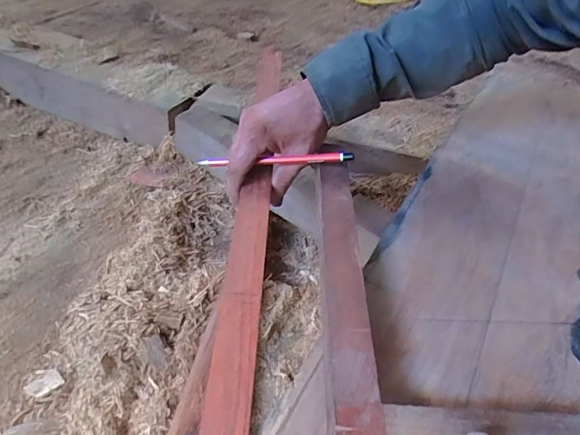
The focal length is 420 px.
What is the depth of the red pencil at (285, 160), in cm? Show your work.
Edges: (199, 165), (354, 156)
True size parallel to the image plane ≈ 15.9 cm
Size in pixels = √((354 - 199)² + (165 - 156)²) = 155 px
Depth = focal length · true size / size in pixels = 420 · 15.9 / 155 = 43.1 cm
